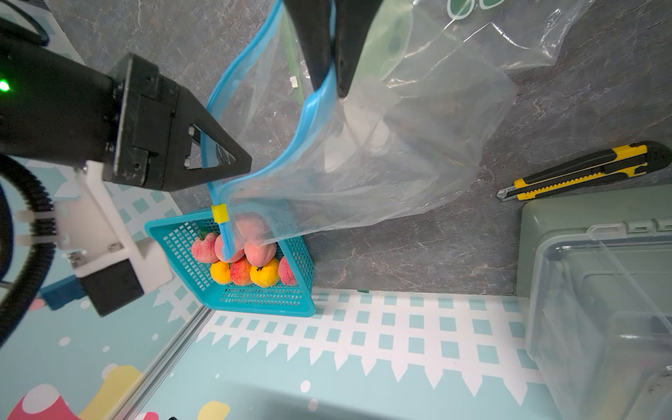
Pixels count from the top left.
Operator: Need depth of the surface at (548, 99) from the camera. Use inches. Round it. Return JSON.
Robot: {"result_in": 11}
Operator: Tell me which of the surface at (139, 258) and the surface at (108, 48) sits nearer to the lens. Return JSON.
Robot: {"result": "surface at (139, 258)"}
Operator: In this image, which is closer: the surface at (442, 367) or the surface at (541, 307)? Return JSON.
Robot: {"result": "surface at (541, 307)"}
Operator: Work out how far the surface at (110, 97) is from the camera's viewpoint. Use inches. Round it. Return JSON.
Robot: {"result_in": 5}
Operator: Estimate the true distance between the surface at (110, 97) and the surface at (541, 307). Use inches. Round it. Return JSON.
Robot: {"result_in": 18}
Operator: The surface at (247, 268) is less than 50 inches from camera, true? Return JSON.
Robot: {"result": true}
